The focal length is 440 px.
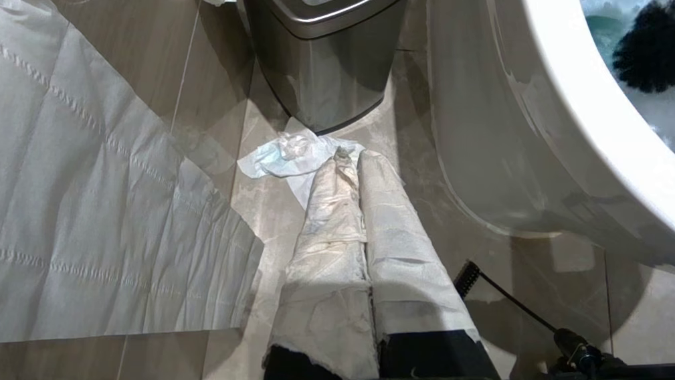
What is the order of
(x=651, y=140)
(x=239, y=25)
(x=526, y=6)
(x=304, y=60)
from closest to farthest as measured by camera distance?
(x=651, y=140)
(x=526, y=6)
(x=304, y=60)
(x=239, y=25)

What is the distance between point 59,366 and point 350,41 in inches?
17.67

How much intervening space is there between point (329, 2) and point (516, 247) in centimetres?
49.4

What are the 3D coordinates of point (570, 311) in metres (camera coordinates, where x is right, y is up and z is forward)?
(0.367, -0.191, 0.704)

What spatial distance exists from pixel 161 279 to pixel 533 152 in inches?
12.84

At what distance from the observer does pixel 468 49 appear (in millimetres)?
623

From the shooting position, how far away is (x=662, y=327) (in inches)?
27.60

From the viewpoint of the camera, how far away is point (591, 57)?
0.33 metres

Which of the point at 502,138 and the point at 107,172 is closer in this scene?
the point at 107,172

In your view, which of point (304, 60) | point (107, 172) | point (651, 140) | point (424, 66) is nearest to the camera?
point (107, 172)

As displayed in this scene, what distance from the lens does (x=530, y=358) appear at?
678mm

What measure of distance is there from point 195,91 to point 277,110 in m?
0.27

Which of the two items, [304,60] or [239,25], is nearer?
[304,60]

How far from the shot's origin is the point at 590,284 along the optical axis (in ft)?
2.36

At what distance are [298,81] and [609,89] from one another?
388mm

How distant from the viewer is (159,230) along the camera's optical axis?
0.756ft

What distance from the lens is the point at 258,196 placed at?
737 millimetres

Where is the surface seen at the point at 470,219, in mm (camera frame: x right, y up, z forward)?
(222, -49, 743)

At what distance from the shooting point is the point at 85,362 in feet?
1.12

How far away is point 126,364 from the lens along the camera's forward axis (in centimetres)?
40.9

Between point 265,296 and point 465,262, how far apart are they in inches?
12.88

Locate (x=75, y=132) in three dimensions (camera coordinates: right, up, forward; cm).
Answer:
(-9.3, 2.1, 14.9)
